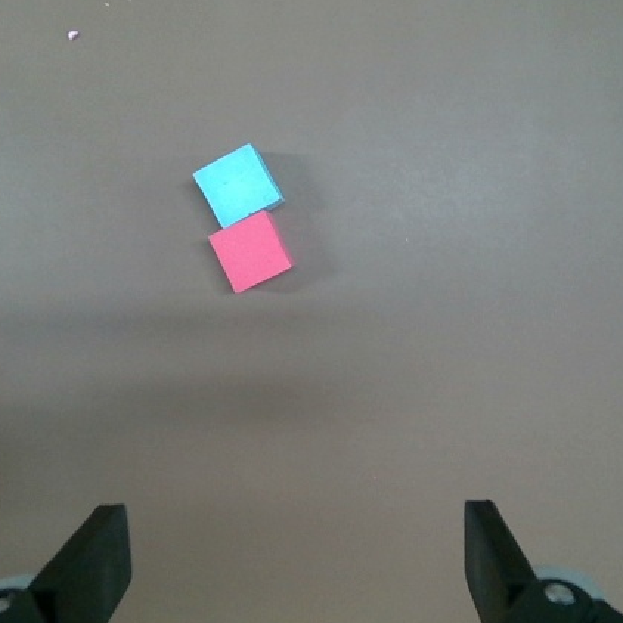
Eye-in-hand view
Please say if the loose red-pink cube seen at (250, 251) is on the left or right of the tool.
1. left
2. right
1. left
Compute the left/right, up/down and forward/back components of the move to the light blue cube seen at (236, 185), in the hand frame.
1. left 8 centimeters; down 12 centimeters; forward 38 centimeters
2. right 8 centimeters; up 12 centimeters; forward 38 centimeters
3. left 8 centimeters; up 12 centimeters; forward 38 centimeters
4. right 8 centimeters; down 12 centimeters; forward 38 centimeters
3. left 8 centimeters; up 12 centimeters; forward 38 centimeters
Given the gripper's current pointing direction, how far ahead of the fingertips is the loose red-pink cube seen at (250, 251)?
1. 38 centimeters
2. 20 centimeters
3. 11 centimeters
4. 6 centimeters
1. 38 centimeters
